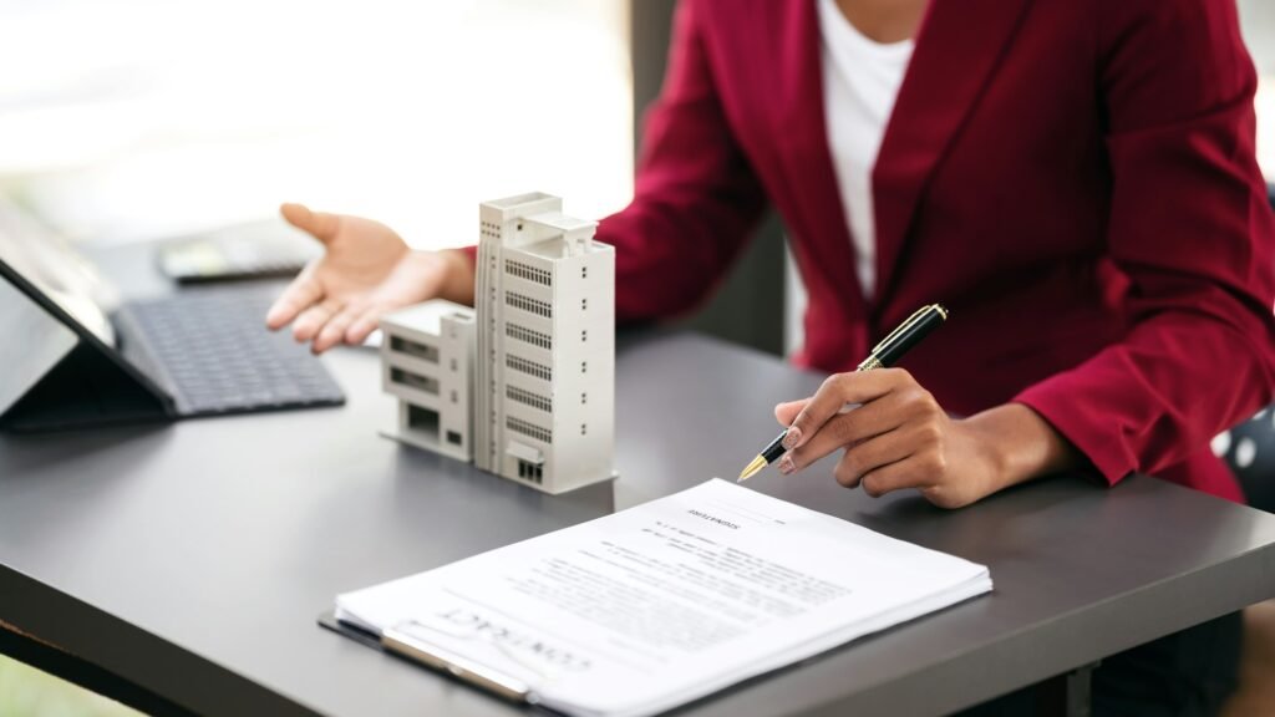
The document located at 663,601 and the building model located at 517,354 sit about 0.231m from each other.
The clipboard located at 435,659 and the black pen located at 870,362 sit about 0.341m from each other.
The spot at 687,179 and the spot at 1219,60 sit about 0.479m from each other.
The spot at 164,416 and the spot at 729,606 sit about 0.474m from each other.
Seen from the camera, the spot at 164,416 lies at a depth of 1.576m.
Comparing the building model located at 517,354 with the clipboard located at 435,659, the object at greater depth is the building model.
